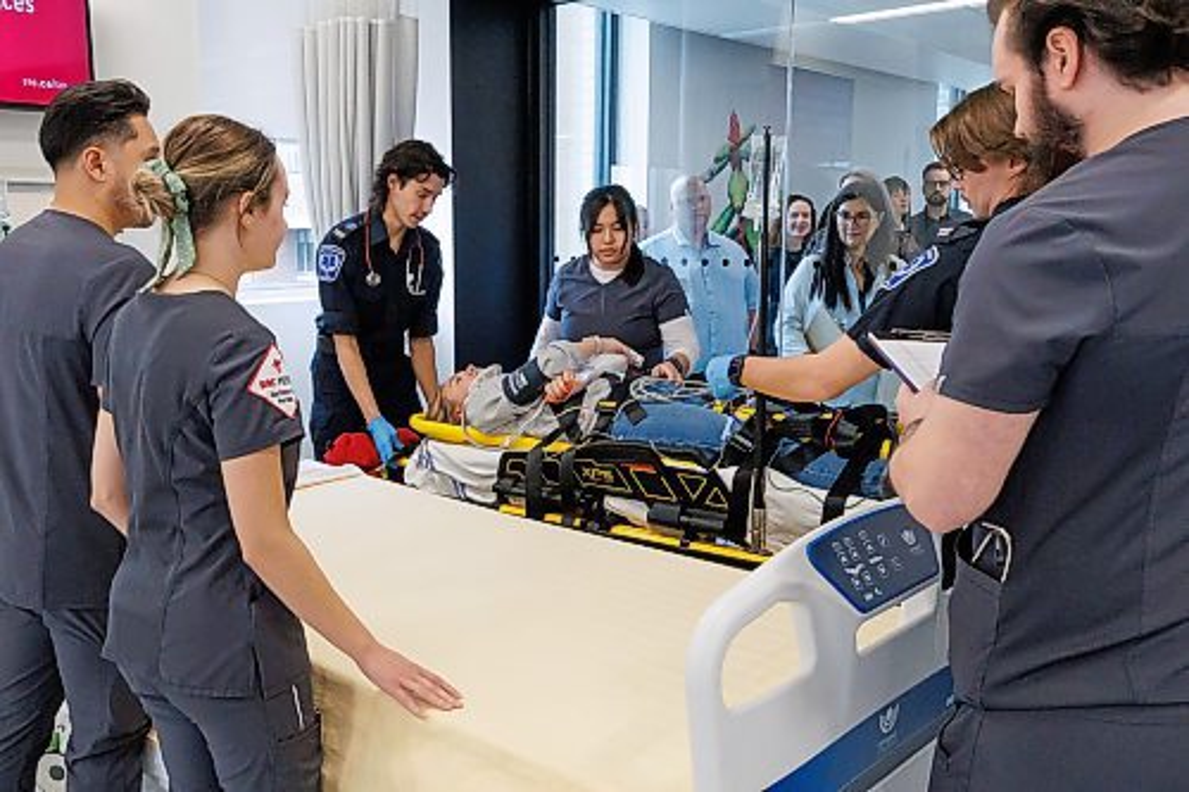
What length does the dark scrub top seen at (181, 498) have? About 0.70m.
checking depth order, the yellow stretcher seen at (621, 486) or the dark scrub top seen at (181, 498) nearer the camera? The dark scrub top is closer.
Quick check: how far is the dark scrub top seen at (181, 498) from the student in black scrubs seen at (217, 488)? Estimated: 0.07m.
